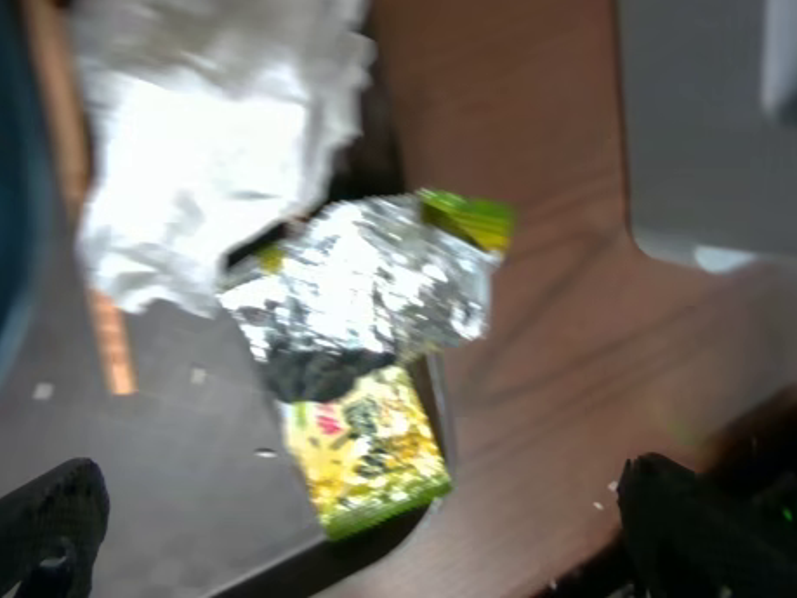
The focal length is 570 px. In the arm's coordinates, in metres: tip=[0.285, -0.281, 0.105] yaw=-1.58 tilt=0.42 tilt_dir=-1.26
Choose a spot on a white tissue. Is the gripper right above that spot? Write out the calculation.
White tissue: at (224, 58)
Where the gripper would land: (241, 299)
Error right in the image: about -0.003 m
Error up in the image: about 0.071 m
Image right, in the arm's axes = (cos(yaw), sin(yaw)) = (cos(-1.58), sin(-1.58)) = (-0.009, -1.000)
Image up, in the arm's axes = (-sin(yaw), cos(yaw)) = (1.000, -0.009)
Move = error right * image right + error up * image up = -0.003 * (-0.009, -1.000) + 0.071 * (1.000, -0.009) = (0.071, 0.002) m
Goal = tip + move = (0.285, -0.281) + (0.071, 0.002) = (0.356, -0.279) m
Distance to move = sqrt(0.071^2 + 0.002^2) = 0.071 m
Lined up (within 0.02 m)? 0.071 >= 0.02, so no
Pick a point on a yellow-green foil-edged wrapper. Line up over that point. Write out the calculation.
Yellow-green foil-edged wrapper: at (358, 438)
Where the gripper would land: (241, 299)
Error right in the image: about 0.044 m
Error up in the image: about -0.066 m
Image right, in the arm's axes = (cos(yaw), sin(yaw)) = (cos(-1.58), sin(-1.58)) = (-0.009, -1.000)
Image up, in the arm's axes = (-sin(yaw), cos(yaw)) = (1.000, -0.009)
Move = error right * image right + error up * image up = 0.044 * (-0.009, -1.000) + (-0.066) * (1.000, -0.009) = (-0.066, -0.043) m
Goal = tip + move = (0.285, -0.281) + (-0.066, -0.043) = (0.219, -0.324) m
Distance to move = sqrt((-0.066)^2 + (-0.043)^2) = 0.079 m
Lined up before the move (within 0.02 m)? 0.079 >= 0.02, so no
